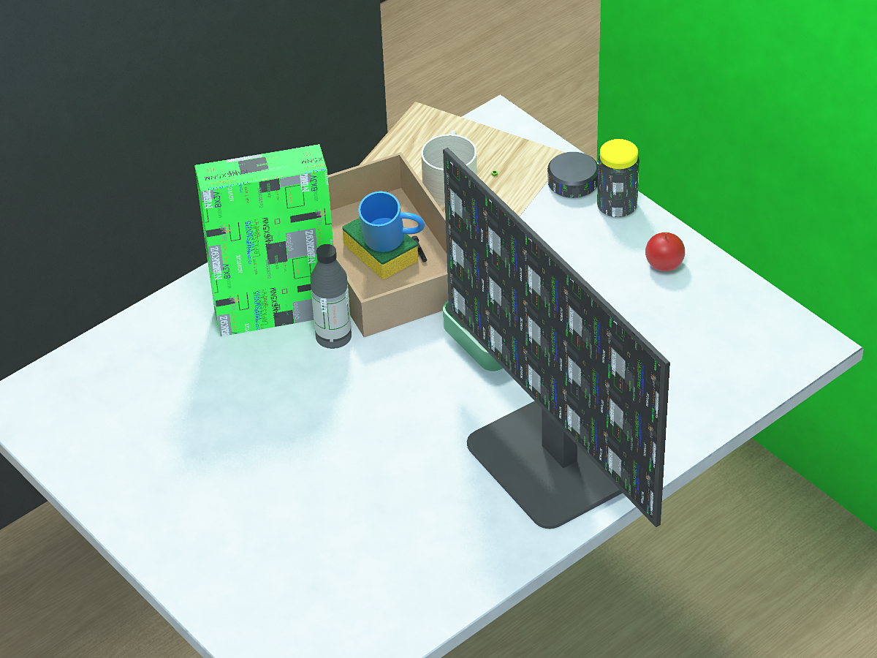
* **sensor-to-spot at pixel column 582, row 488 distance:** 11.0 ft
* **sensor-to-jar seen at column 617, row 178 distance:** 12.2 ft
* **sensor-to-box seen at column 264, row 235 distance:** 11.4 ft
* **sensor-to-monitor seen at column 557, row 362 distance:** 10.6 ft
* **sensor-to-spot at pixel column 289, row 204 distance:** 11.3 ft
